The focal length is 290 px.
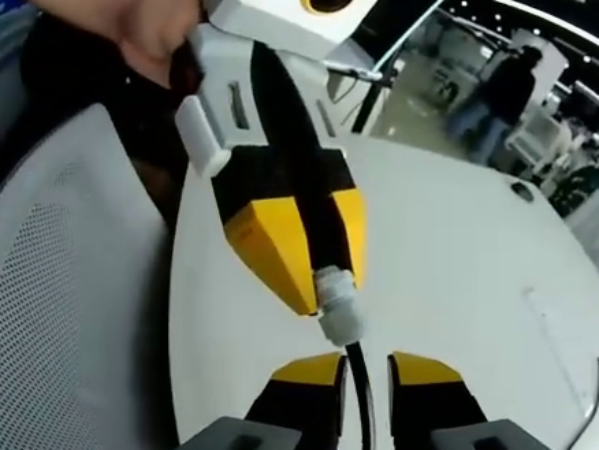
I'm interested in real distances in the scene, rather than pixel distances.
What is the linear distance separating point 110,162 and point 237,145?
22.6 cm

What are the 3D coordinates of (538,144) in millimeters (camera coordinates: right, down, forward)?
(2278, -789, 2021)

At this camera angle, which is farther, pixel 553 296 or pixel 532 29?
pixel 532 29

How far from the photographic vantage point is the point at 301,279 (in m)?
0.106

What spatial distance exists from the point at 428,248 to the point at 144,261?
410 mm

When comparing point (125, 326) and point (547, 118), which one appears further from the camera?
point (547, 118)

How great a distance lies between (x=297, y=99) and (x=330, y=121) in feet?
0.077

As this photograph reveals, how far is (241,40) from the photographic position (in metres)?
0.116

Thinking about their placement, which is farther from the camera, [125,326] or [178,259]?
[178,259]

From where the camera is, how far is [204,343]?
0.253 m

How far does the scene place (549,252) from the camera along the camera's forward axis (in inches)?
21.84

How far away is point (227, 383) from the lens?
0.233m

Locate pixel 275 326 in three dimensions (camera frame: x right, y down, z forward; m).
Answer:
(-0.027, 0.104, 0.286)

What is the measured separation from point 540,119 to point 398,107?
1.736 metres

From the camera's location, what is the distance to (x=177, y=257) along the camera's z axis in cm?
30.8

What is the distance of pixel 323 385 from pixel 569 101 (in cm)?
391.1

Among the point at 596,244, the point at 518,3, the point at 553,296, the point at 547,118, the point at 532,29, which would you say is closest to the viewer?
the point at 553,296

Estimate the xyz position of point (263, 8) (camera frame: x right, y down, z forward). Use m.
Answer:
(-0.020, -0.091, 0.098)

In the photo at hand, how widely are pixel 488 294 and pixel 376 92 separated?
57.9cm

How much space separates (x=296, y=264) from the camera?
0.345 ft

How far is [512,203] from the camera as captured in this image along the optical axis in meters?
0.673

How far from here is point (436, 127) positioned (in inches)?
123.59

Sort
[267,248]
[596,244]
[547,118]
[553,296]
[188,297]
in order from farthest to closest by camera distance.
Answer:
[547,118]
[596,244]
[553,296]
[188,297]
[267,248]
